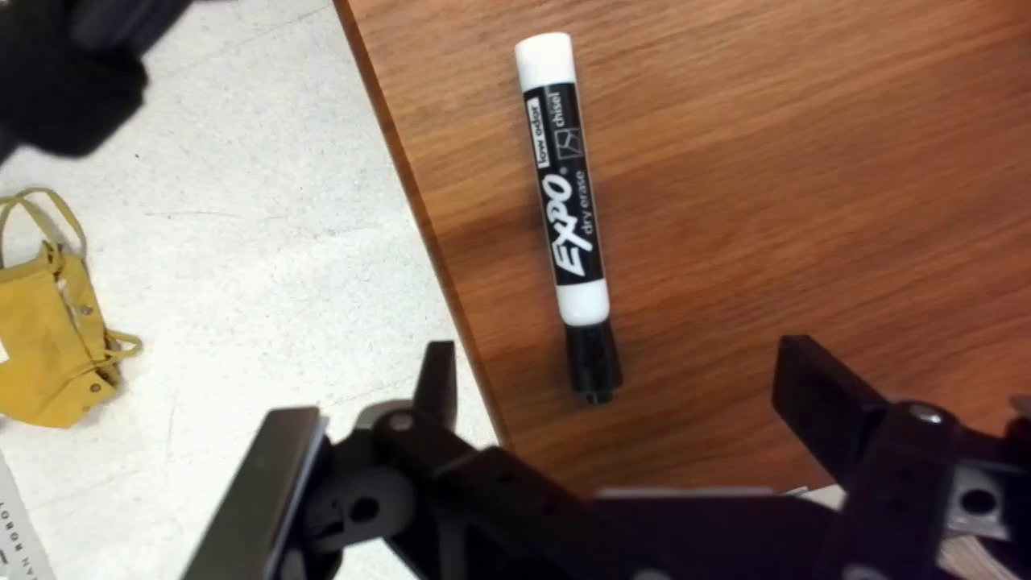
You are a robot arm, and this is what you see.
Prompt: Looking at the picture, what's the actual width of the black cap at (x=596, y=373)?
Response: 1.6 cm.

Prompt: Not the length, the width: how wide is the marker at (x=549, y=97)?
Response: 1.6 cm.

